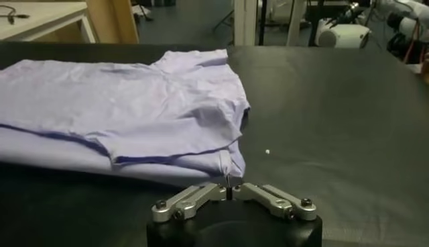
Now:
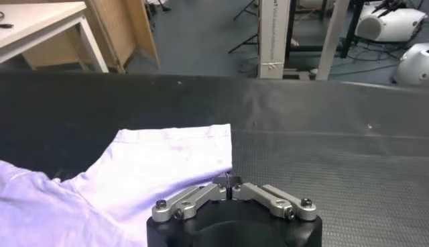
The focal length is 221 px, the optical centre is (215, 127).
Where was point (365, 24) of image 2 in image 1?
[324, 36]
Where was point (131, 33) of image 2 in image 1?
[117, 37]
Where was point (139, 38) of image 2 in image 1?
[125, 42]
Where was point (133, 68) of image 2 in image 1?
hidden
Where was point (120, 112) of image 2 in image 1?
[139, 60]
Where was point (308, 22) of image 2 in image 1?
[277, 34]
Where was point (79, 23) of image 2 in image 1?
[81, 20]
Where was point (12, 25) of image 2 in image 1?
[29, 16]
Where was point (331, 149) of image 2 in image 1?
[266, 71]
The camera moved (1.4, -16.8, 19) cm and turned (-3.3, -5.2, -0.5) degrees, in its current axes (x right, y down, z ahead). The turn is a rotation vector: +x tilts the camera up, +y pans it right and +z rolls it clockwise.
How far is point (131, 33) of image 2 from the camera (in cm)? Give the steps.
Same point in image 1: (117, 37)
Lens distortion: small
Corrected for the turn = (117, 37) rotated by (3.3, 5.2, 0.5) degrees = (139, 25)
Parallax in x = 139 − 131 = 8 px, too small to triangulate
Depth ≈ 212.8 cm
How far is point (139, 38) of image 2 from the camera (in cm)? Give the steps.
Same point in image 1: (125, 42)
Lens distortion: small
Corrected for the turn = (125, 42) rotated by (3.3, 5.2, 0.5) degrees = (147, 29)
Parallax in y = 29 − 38 = -9 px, too small to triangulate
Depth ≈ 210.8 cm
